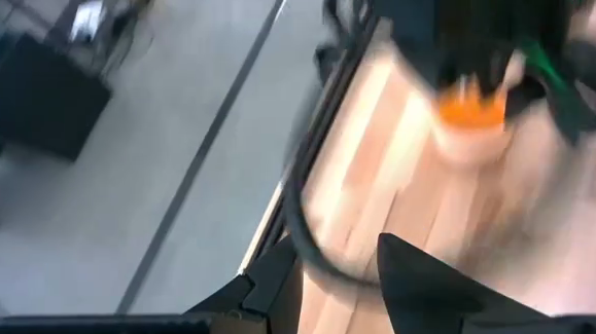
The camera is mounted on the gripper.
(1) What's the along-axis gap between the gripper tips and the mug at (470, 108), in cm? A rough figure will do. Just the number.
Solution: 24
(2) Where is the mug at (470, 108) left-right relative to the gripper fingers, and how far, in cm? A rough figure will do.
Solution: 15 to the right
